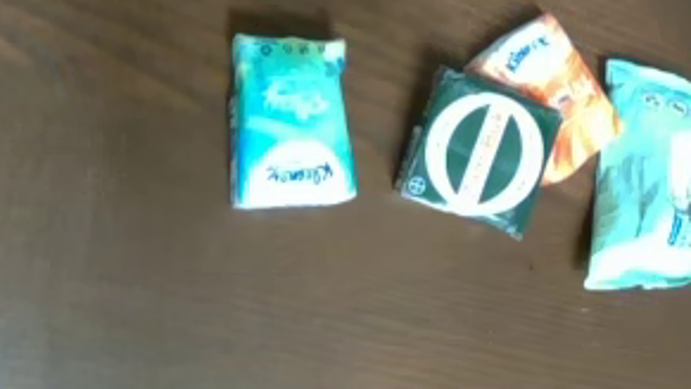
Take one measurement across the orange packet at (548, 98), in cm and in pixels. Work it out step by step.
True size ~ 7.4 cm
Edge pixels: (508, 36), (588, 159)
Size in pixels = sqrt((588 - 508)**2 + (159 - 36)**2) = 147 px
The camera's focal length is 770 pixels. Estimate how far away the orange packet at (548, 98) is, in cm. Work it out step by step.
Distance = focal length * true size / size in pixels = 770 * 7.4 / 147 = 38.8 cm
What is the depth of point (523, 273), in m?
0.392
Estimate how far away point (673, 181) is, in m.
0.389
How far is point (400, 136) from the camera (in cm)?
38.5
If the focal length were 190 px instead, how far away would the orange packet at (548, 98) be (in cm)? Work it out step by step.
Distance = focal length * true size / size in pixels = 190 * 7.4 / 147 = 9.6 cm
